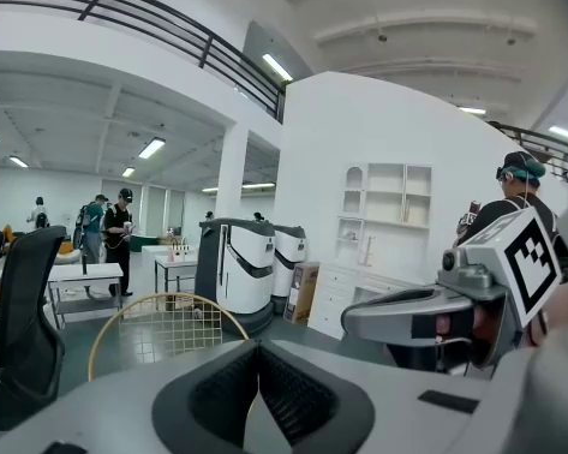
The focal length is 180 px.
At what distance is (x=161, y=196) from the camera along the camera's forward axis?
5216 mm

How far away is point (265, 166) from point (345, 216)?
298.4 centimetres

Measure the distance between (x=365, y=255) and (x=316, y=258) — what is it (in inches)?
25.43

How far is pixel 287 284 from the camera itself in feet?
6.62

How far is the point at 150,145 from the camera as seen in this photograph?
8.321 ft

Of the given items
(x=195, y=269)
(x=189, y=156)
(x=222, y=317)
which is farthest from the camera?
(x=189, y=156)

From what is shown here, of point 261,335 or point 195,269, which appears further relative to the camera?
point 195,269

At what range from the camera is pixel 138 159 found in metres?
3.83

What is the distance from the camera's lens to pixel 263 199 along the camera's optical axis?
5.04 m

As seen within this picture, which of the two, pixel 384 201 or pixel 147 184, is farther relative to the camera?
pixel 147 184

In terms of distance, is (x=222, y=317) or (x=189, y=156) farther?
(x=189, y=156)

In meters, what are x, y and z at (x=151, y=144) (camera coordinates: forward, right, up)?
(2.497, -2.170, 1.479)

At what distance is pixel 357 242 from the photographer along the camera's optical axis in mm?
2050

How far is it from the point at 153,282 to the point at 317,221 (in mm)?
3091

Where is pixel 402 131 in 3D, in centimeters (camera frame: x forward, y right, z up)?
(191.8, 142.0, 114.2)

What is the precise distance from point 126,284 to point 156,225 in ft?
12.37

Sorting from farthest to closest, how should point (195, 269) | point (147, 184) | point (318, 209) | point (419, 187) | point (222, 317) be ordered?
point (147, 184)
point (318, 209)
point (195, 269)
point (419, 187)
point (222, 317)

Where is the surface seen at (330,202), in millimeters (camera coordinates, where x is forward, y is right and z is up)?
(2382, 610, 324)

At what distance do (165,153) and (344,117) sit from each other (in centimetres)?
380.7

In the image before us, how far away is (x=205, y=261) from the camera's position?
158.7 centimetres

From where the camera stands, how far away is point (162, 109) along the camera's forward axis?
81.09 inches

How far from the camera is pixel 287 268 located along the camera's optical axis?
6.659 ft

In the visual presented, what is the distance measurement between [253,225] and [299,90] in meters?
2.71
